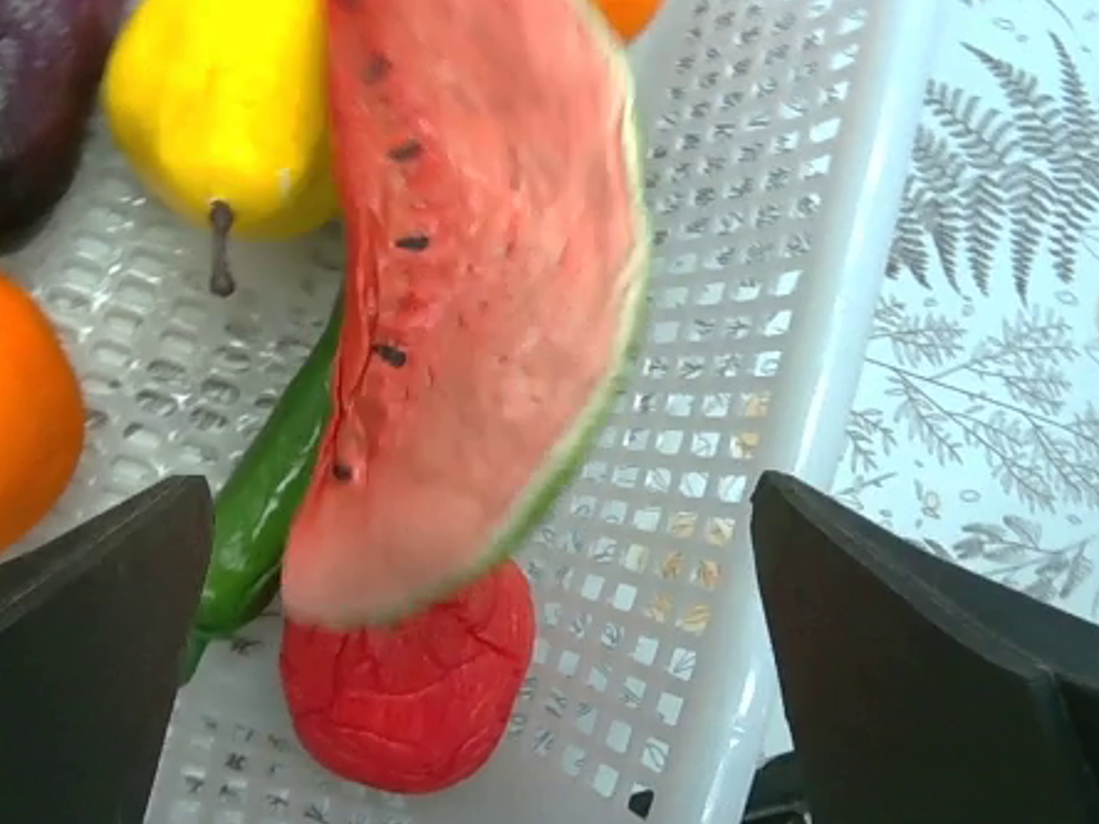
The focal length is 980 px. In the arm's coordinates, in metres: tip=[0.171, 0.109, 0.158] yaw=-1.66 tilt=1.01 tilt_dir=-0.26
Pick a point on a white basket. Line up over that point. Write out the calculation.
White basket: pixel (785, 268)
Going straight down, the gripper lands at: (443, 500)
Error right in the image ≈ 0.092 m
Error up in the image ≈ 0.055 m
Image right, in the arm's axes = (cos(yaw), sin(yaw)) = (cos(-1.66), sin(-1.66)) = (-0.089, -0.996)
Image up, in the arm's axes = (-sin(yaw), cos(yaw)) = (0.996, -0.089)
Move = error right * image right + error up * image up = 0.092 * (-0.089, -0.996) + 0.055 * (0.996, -0.089) = (0.047, -0.097) m
Goal = tip + move = (0.171, 0.109) + (0.047, -0.097) = (0.218, 0.012) m
Distance to move = sqrt(0.047^2 + (-0.097)^2) = 0.108 m
Lined up already (within 0.02 m)? 0.108 >= 0.02, so no
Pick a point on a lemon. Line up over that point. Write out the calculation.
Lemon: pixel (224, 82)
Going straight down, the gripper lands at: (443, 500)
Error right in the image ≈ -0.041 m
Error up in the image ≈ 0.093 m
Image right, in the arm's axes = (cos(yaw), sin(yaw)) = (cos(-1.66), sin(-1.66)) = (-0.089, -0.996)
Image up, in the arm's axes = (-sin(yaw), cos(yaw)) = (0.996, -0.089)
Move = error right * image right + error up * image up = -0.041 * (-0.089, -0.996) + 0.093 * (0.996, -0.089) = (0.096, 0.033) m
Goal = tip + move = (0.171, 0.109) + (0.096, 0.033) = (0.267, 0.142) m
Distance to move = sqrt(0.096^2 + 0.033^2) = 0.102 m
Lined up already (within 0.02 m)? 0.102 >= 0.02, so no
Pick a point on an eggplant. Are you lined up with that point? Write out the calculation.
Eggplant: pixel (30, 8)
Going straight down, the gripper lands at: (443, 500)
Error right in the image ≈ -0.089 m
Error up in the image ≈ 0.119 m
Image right, in the arm's axes = (cos(yaw), sin(yaw)) = (cos(-1.66), sin(-1.66)) = (-0.089, -0.996)
Image up, in the arm's axes = (-sin(yaw), cos(yaw)) = (0.996, -0.089)
Move = error right * image right + error up * image up = -0.089 * (-0.089, -0.996) + 0.119 * (0.996, -0.089) = (0.126, 0.078) m
Goal = tip + move = (0.171, 0.109) + (0.126, 0.078) = (0.297, 0.187) m
Distance to move = sqrt(0.126^2 + 0.078^2) = 0.148 m
Lined up (within 0.02 m)? 0.148 >= 0.02, so no
